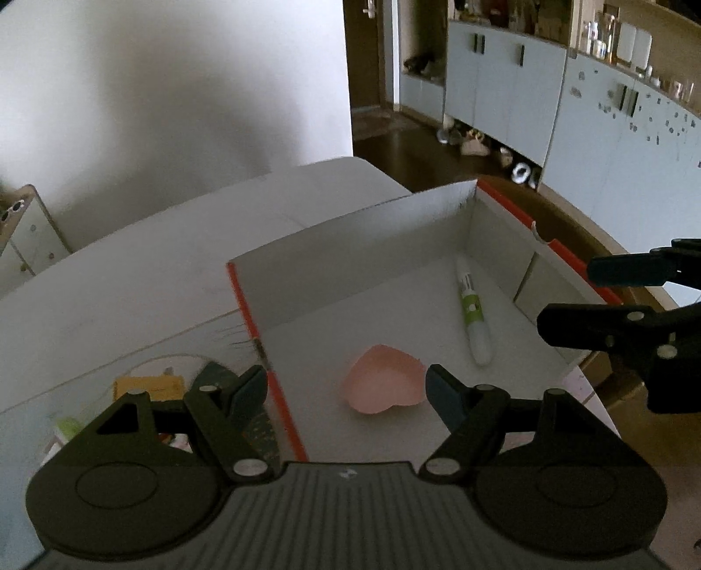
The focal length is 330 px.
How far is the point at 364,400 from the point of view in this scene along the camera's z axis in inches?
10.18

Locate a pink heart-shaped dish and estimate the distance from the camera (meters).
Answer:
(386,386), 0.265 meters

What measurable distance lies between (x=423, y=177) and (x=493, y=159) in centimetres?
59.6

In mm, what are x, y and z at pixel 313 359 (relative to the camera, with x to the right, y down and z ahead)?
(-32, 62, 304)

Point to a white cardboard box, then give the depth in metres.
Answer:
(351,237), 0.296 metres

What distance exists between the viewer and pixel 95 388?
0.286 metres

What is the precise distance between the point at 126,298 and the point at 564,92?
1.946m

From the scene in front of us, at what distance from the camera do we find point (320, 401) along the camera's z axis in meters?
0.276

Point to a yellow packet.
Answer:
(149, 388)

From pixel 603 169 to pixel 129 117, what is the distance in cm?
204.8

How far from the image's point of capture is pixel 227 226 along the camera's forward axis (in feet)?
1.479

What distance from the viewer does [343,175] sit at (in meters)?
0.525

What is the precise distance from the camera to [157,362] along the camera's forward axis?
1.015 feet

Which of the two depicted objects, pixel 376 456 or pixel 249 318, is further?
pixel 376 456

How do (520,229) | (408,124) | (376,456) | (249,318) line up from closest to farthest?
(249,318) → (376,456) → (520,229) → (408,124)

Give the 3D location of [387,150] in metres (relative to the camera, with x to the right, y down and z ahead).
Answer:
(0.278, -1.003, 2.137)

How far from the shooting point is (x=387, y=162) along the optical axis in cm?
201.5

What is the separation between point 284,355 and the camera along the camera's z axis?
0.307m

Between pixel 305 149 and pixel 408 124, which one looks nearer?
pixel 305 149

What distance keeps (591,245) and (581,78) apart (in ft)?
4.888
